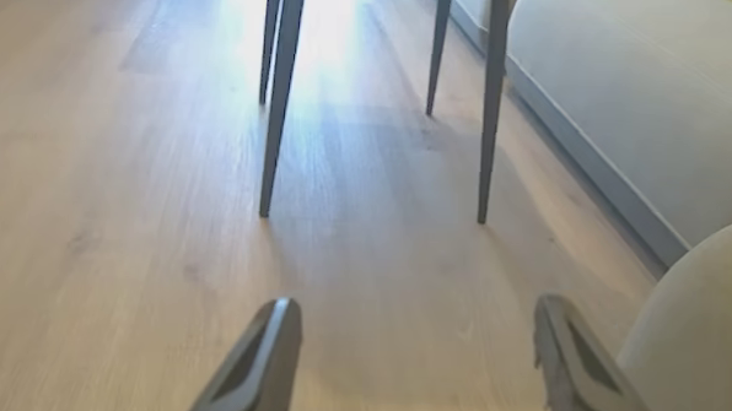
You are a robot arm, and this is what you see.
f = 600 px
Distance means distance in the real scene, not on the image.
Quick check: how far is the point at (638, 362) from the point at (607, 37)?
78.2 cm
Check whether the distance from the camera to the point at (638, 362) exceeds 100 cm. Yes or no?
No
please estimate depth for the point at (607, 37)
114.9 cm
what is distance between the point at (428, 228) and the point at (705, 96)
48.9 cm
